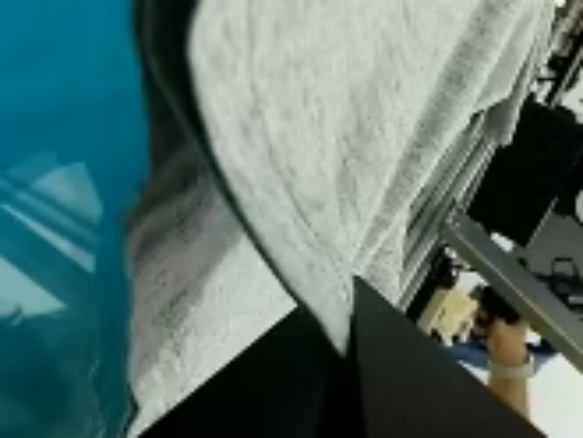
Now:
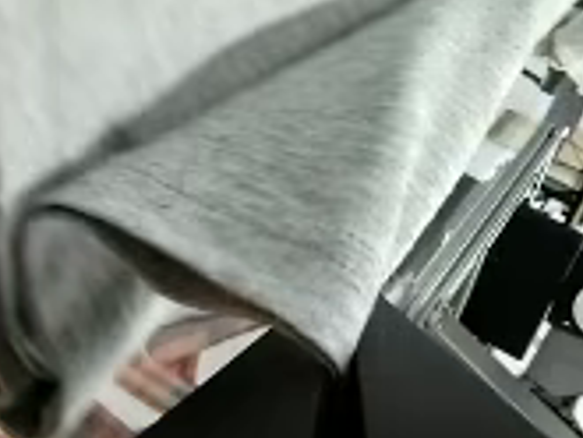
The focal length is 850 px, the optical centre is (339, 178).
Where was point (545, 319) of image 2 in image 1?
[549, 212]
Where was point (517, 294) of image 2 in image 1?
[524, 191]
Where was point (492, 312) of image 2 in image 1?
[498, 204]
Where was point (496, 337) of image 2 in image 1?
[501, 227]
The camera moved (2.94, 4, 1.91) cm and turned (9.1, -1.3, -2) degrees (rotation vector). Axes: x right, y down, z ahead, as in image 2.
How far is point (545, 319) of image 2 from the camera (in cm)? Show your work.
In image 1: (549, 212)
Lens distortion: small
Without the rotation = (549, 212) rotated by (-9.1, 1.3, 2) degrees = (570, 358)
Disparity in y = 358 - 319 = 39 px
Pixels from centre = 358 - 178 = 180 px
Depth = (focal length * move down - pixels from centre * move ahead) / disparity = (850 * 4 - 180 * 1.91) / 39 = (3400 - 343.8) / 39 = 3056.2 / 39 = 78.4 cm
